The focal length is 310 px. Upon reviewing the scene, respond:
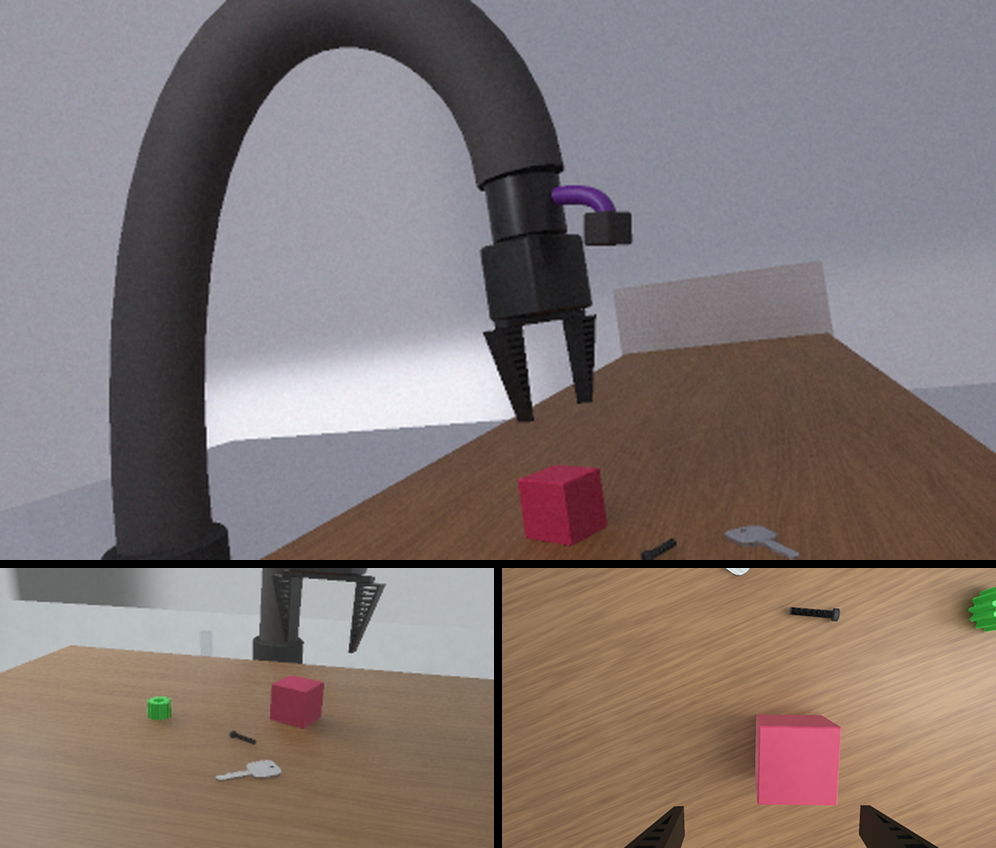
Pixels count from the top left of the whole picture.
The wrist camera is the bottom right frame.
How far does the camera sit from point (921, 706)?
0.198 meters

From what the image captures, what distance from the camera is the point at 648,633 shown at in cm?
19.0

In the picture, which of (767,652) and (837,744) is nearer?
(837,744)

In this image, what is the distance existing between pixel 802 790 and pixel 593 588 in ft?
0.558

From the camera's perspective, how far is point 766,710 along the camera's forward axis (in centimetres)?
19.7

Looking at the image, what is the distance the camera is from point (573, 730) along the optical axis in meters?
0.197

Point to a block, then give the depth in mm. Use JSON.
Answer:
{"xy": [797, 760], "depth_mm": 158}

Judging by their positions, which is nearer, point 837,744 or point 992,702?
point 837,744

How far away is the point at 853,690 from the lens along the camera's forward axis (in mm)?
196

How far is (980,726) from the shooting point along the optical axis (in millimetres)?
200

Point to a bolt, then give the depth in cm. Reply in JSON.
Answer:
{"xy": [816, 612], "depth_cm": 18.4}

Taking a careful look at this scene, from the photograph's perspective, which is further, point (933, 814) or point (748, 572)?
point (933, 814)

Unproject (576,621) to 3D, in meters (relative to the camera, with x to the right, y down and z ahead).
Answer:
(-0.106, -0.053, 0.189)

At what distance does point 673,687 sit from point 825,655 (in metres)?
0.098

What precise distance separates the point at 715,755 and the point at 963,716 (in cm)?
16.3

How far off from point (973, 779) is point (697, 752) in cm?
18.3

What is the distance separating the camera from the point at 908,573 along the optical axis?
187 mm

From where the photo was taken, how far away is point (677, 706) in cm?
19.6

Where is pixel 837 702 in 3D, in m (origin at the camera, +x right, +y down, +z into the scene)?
(0.057, -0.004, 0.197)
